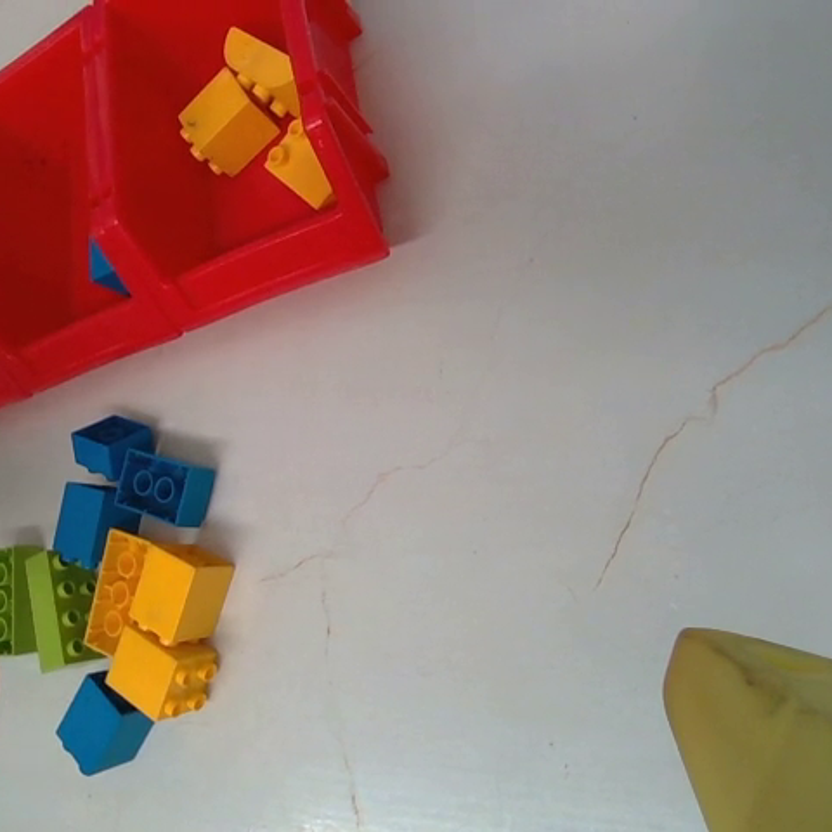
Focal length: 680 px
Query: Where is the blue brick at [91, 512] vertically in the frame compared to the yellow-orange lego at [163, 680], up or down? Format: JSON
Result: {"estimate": "up"}
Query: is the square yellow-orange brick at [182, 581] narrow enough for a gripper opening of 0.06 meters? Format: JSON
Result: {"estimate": true}
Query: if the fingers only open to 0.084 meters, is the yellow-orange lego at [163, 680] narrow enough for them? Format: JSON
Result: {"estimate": true}
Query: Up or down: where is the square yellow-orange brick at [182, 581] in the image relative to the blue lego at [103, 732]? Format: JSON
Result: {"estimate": "up"}
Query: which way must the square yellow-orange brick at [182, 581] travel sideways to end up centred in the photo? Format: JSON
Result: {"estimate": "right"}
